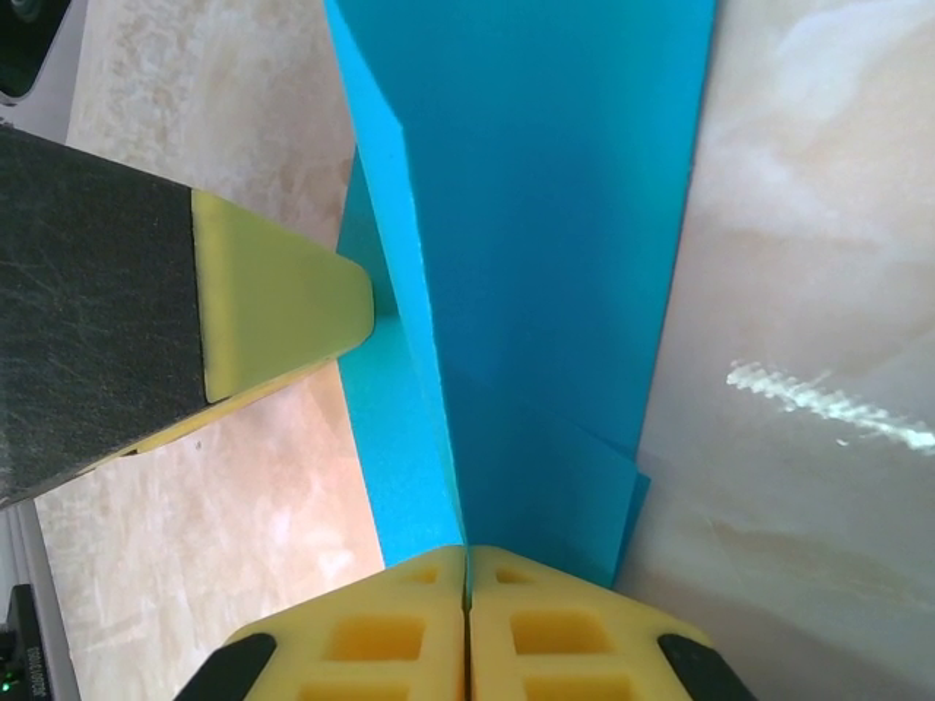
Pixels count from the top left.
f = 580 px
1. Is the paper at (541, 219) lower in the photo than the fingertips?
no
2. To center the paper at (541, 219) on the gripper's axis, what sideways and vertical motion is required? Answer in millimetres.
10 to the right; 55 up
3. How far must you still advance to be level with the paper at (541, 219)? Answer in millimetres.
11
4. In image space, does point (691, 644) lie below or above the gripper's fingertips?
below
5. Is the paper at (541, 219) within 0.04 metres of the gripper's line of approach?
no
